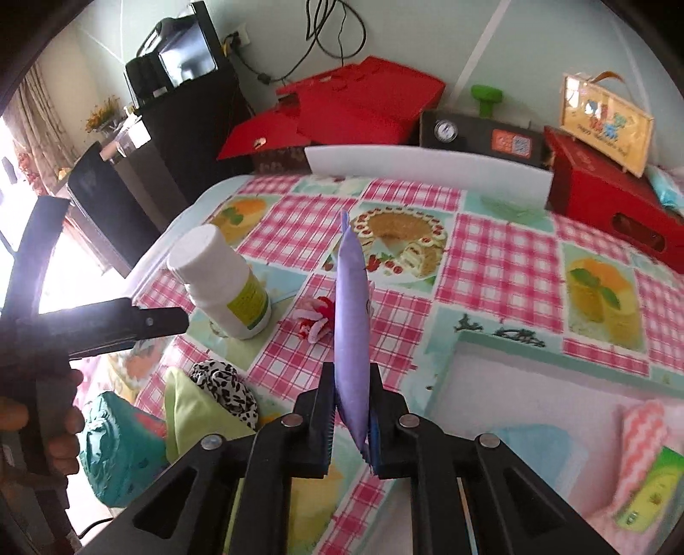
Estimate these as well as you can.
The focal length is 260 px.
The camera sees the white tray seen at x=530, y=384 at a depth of 15.2 cm.
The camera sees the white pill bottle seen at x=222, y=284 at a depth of 18.5 cm.
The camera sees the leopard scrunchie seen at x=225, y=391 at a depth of 17.8 cm.
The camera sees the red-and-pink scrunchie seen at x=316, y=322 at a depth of 21.0 cm.
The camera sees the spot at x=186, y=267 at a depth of 16.0 cm.
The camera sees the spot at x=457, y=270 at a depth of 22.9 cm.
